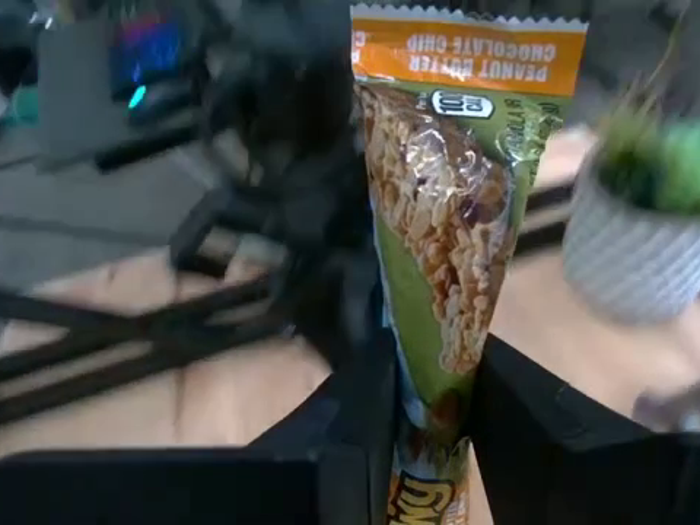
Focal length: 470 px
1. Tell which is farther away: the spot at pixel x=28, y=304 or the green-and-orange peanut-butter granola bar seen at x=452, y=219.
The spot at pixel x=28, y=304 is the more distant one.
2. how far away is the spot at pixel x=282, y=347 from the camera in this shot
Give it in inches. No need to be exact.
That's 19in.
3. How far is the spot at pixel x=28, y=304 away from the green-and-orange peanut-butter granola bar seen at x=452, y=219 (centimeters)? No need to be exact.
Around 41cm, point to point.
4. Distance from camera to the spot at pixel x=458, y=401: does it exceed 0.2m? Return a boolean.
False
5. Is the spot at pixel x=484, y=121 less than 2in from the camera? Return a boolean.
False
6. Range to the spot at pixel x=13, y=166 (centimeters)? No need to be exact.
About 247cm from the camera.
